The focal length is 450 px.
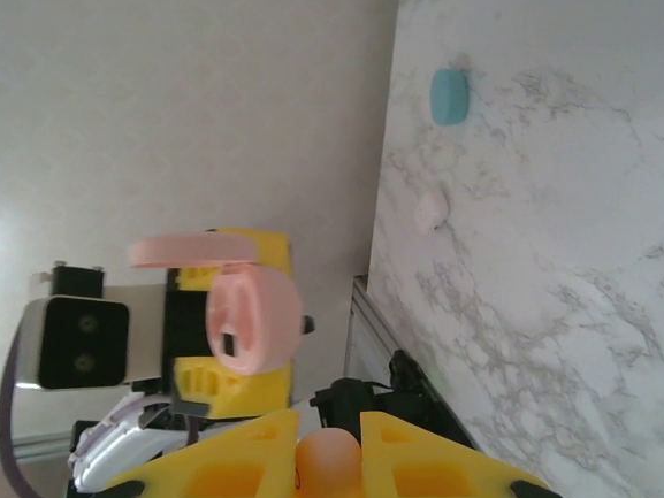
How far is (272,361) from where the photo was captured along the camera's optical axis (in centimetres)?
15.3

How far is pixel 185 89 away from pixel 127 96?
0.263 feet

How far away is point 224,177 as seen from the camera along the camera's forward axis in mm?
707

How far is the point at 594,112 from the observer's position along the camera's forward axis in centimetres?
32.9

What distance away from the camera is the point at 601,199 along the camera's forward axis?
32.7cm

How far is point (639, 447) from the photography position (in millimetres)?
306

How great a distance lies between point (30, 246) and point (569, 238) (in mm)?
698

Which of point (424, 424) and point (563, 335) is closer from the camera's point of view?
point (563, 335)

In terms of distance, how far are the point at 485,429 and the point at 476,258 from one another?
0.184 meters

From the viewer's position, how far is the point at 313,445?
0.282ft

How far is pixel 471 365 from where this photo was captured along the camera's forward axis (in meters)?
0.499

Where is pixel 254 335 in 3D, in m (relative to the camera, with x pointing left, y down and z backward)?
(0.026, 0.029, -0.150)

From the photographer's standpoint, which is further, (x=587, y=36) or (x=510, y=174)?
(x=510, y=174)

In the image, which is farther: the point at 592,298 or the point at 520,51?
the point at 520,51

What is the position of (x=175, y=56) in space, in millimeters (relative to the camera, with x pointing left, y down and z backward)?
(218, -268, -625)

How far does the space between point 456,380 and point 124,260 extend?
52.3 centimetres

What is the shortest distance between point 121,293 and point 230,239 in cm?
11.8

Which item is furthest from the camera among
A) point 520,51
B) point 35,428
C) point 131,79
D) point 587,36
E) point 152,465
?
point 35,428

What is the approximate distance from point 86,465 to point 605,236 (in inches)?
21.84

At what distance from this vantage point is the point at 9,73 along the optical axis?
22.52 inches

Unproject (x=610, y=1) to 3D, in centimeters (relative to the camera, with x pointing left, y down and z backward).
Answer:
(-19.3, -17.2, -31.3)

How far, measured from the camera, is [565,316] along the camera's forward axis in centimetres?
36.4

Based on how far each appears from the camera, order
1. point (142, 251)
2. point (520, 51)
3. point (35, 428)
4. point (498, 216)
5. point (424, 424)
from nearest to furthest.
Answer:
point (142, 251), point (520, 51), point (498, 216), point (424, 424), point (35, 428)
